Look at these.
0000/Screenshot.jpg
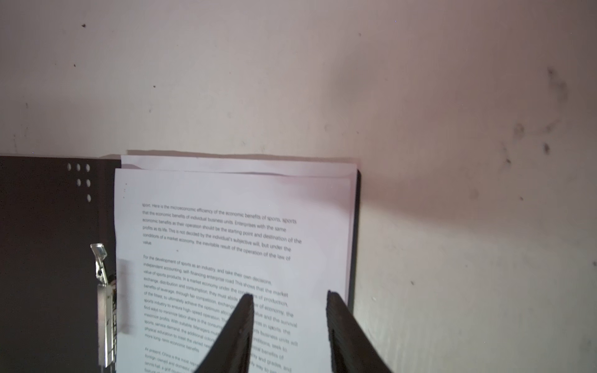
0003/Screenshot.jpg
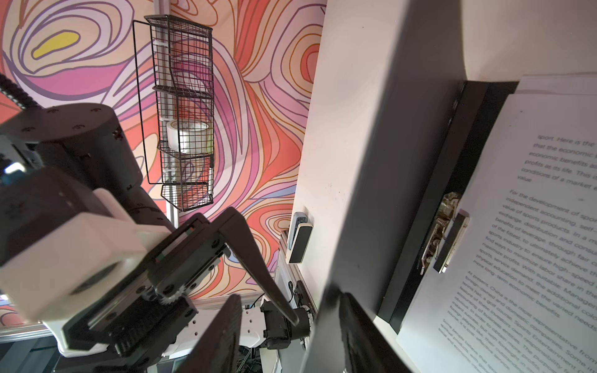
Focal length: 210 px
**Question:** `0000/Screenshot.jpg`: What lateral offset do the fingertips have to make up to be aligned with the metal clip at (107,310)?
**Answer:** Left by 7.3 inches

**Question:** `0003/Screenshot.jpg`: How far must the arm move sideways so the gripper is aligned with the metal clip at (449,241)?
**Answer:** Right by 7.2 inches

